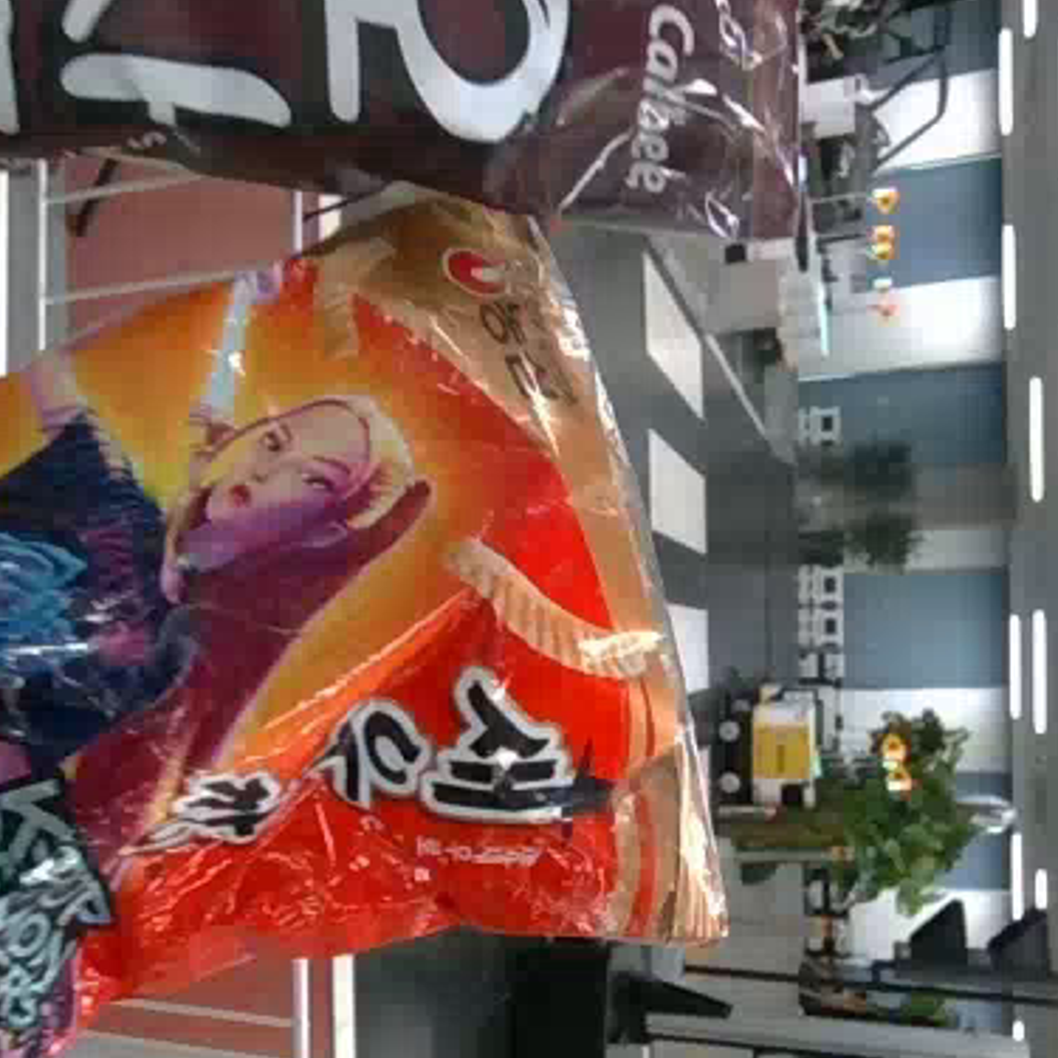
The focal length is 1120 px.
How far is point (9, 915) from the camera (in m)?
0.192
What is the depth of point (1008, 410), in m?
5.822
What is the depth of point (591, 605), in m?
0.208
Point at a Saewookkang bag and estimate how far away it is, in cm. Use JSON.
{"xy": [210, 644], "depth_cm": 20.4}
